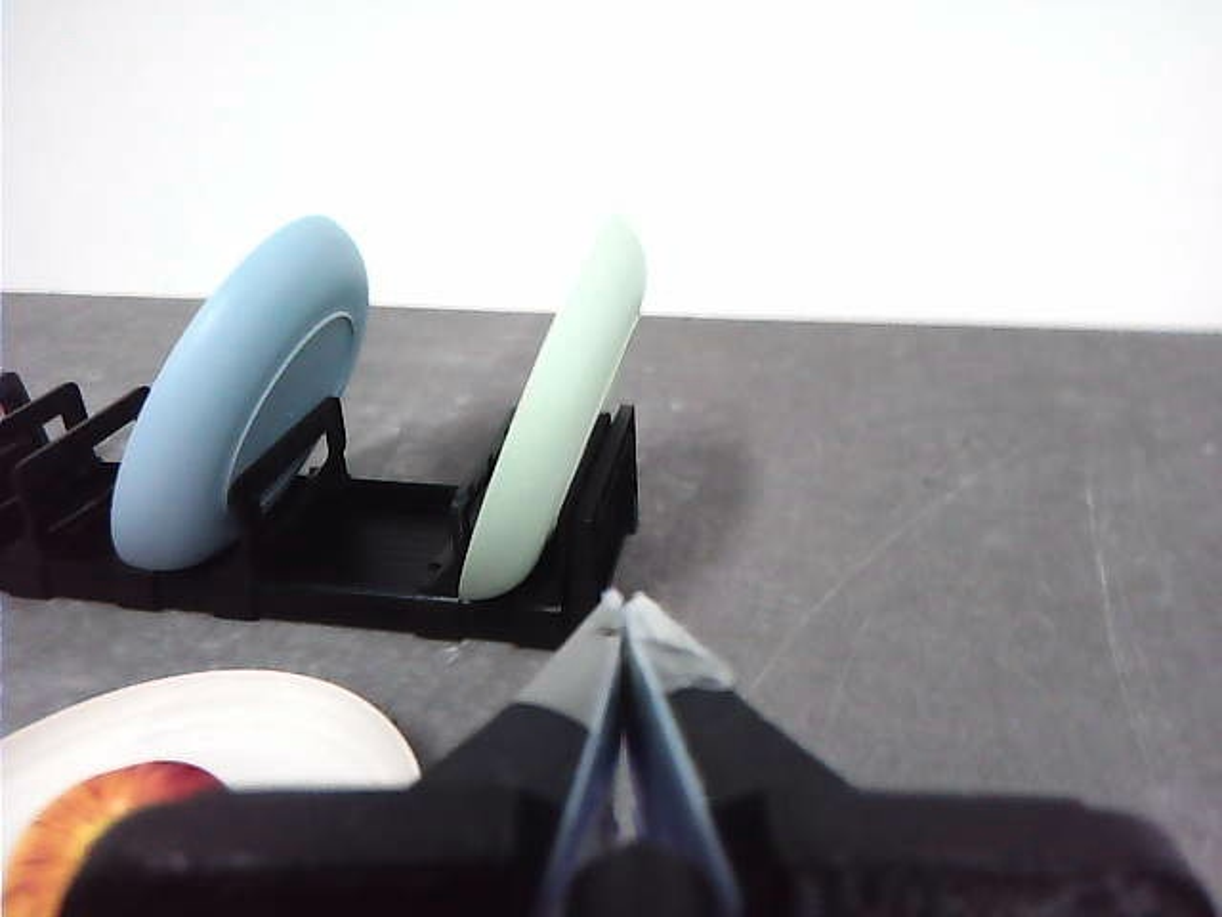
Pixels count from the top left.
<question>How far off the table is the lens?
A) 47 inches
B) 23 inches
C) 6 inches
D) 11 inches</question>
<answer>D</answer>
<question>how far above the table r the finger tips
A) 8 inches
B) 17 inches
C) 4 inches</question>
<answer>A</answer>
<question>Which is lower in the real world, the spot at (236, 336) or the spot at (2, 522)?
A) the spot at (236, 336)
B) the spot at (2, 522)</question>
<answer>B</answer>
